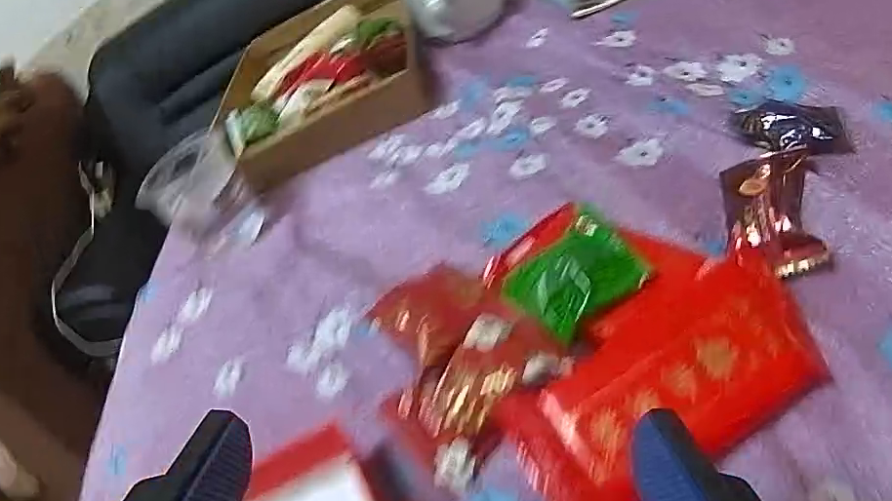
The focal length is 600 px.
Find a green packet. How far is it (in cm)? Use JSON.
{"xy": [591, 270], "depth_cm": 23.1}
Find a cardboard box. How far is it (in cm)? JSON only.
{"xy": [401, 98], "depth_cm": 43.3}
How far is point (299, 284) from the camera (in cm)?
35.1
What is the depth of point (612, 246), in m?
0.236
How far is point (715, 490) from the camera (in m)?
0.082
